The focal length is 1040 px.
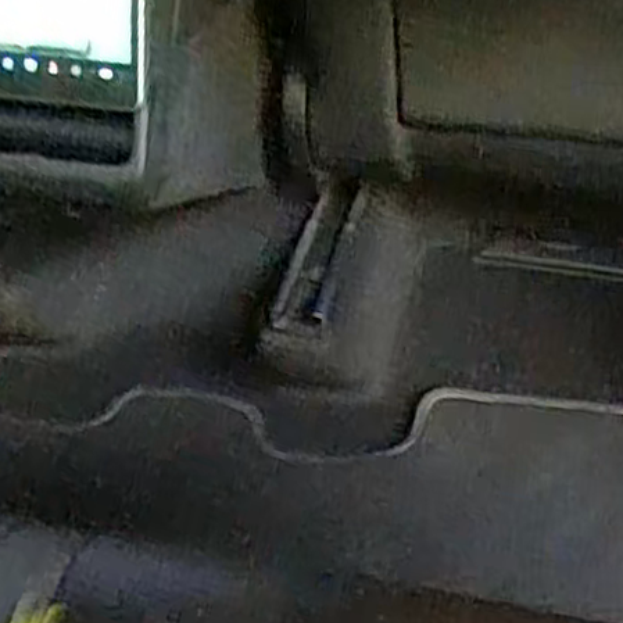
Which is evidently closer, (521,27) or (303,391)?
(521,27)

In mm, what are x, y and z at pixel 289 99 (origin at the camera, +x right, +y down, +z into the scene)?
(-18, -175, 852)

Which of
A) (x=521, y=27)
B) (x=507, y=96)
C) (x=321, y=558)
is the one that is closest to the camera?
(x=521, y=27)

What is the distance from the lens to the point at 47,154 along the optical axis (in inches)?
29.20

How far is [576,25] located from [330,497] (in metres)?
0.490

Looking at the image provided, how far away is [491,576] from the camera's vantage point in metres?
0.869

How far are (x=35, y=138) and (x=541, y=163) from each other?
1.295 feet

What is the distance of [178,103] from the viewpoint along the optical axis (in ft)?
2.521

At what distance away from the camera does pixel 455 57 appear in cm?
70.1

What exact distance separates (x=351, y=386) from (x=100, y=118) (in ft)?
1.266

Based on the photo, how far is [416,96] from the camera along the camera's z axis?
77.2cm

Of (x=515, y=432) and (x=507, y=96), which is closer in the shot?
(x=507, y=96)

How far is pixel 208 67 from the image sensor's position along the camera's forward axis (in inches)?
32.89

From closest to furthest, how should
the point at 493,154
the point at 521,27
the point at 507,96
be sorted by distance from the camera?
the point at 521,27 → the point at 507,96 → the point at 493,154

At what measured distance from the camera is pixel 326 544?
941mm

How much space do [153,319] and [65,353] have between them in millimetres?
110

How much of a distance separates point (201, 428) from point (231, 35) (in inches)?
15.71

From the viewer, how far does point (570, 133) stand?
804 millimetres

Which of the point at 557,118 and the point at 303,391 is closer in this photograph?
the point at 557,118

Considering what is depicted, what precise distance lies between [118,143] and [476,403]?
0.431m

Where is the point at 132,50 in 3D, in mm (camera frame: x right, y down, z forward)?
(-116, -170, 683)

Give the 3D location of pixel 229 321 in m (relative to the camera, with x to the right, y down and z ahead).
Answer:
(-0.073, 0.009, 0.942)

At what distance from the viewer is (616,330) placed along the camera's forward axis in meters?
1.007
